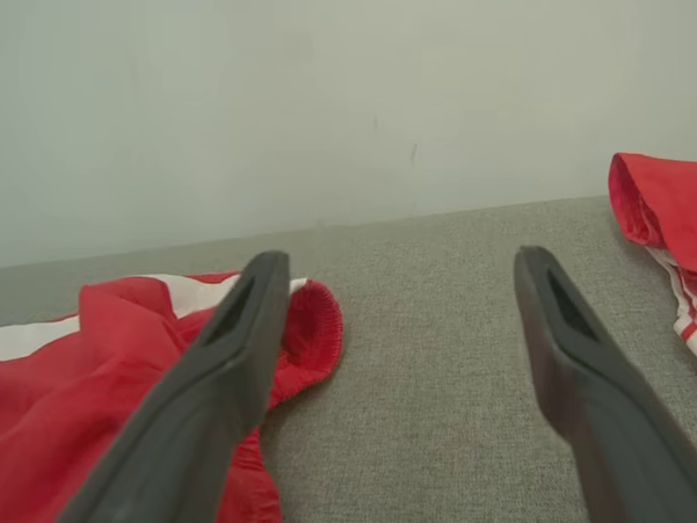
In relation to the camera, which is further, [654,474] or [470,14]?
[470,14]

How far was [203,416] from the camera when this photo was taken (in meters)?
0.08

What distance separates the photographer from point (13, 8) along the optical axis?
0.57 meters

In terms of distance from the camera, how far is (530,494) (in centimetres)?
20.8

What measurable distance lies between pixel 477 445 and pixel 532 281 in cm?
15.5

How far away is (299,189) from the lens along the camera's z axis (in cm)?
61.0

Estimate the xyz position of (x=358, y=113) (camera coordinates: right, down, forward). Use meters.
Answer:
(0.010, -0.146, 0.551)

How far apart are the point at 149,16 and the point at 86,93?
0.11 metres

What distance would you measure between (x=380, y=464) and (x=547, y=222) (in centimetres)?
21.5

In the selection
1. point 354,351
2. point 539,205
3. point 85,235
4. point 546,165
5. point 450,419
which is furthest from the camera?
point 85,235

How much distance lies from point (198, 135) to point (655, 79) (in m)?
0.45

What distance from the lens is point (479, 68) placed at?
503 millimetres

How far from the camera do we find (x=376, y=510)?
220 mm

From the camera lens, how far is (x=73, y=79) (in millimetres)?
598

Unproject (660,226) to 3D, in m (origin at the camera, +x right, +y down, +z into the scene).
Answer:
(0.165, -0.018, 0.284)

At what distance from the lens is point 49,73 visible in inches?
23.64

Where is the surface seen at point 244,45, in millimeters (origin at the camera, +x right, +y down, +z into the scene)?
(-99, -205, 540)

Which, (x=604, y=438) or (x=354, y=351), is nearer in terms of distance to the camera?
(x=604, y=438)

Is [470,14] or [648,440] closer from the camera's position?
[648,440]

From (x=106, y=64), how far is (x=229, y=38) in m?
0.14

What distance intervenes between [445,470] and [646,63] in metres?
0.42

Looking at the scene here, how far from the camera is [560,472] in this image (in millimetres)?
211

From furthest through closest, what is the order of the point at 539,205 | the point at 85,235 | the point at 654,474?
the point at 85,235
the point at 539,205
the point at 654,474
